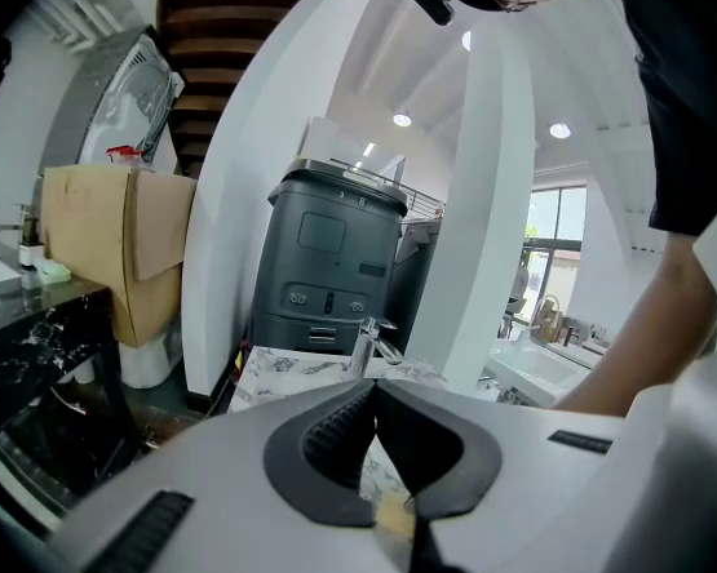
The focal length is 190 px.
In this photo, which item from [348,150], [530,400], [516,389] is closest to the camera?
[530,400]

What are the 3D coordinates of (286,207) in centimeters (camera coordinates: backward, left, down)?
(-65.1, 26.0, -28.2)

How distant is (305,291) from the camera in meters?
0.703

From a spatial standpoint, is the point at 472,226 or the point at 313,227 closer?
the point at 472,226

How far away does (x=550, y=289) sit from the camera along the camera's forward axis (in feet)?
12.246

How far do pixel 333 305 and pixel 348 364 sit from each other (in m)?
0.337

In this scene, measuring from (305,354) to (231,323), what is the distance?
0.637 metres

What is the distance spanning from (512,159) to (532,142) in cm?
19.7

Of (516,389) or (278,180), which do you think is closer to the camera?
(516,389)

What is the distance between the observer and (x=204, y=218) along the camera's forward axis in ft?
1.635

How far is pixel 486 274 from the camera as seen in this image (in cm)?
51.7

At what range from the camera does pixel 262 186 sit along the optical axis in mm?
870

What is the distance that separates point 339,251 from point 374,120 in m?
5.563

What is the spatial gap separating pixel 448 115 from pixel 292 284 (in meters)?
6.345

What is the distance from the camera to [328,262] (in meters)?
0.704

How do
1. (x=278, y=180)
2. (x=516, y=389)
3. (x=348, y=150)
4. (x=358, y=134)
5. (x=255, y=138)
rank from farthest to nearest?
(x=348, y=150), (x=358, y=134), (x=278, y=180), (x=255, y=138), (x=516, y=389)

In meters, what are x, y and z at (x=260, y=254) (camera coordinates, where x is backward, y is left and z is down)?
(-1.173, 0.625, -0.199)

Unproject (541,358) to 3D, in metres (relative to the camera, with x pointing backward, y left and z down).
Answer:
(-0.778, -0.997, 0.403)

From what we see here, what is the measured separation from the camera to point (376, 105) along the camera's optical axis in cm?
410.2

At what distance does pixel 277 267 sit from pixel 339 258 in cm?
22.7

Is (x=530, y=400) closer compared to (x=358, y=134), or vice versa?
(x=530, y=400)

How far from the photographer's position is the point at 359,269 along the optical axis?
0.749 meters

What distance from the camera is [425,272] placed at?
1.007m
